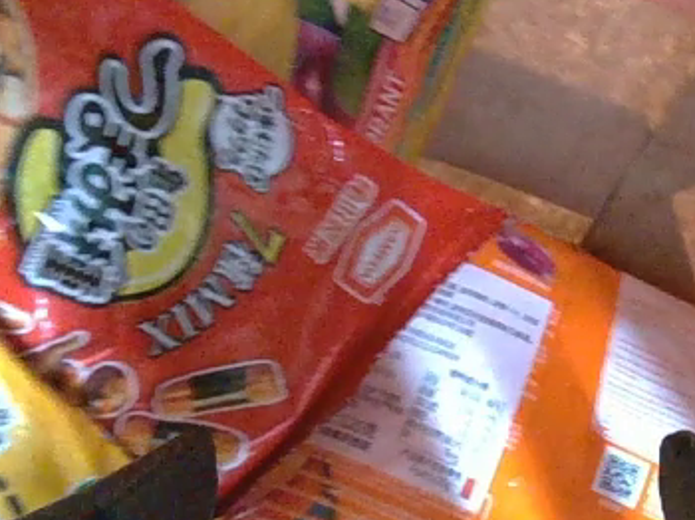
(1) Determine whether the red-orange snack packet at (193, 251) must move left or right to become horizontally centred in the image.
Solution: Right.
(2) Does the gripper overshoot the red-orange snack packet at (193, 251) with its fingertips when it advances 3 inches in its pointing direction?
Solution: Yes.
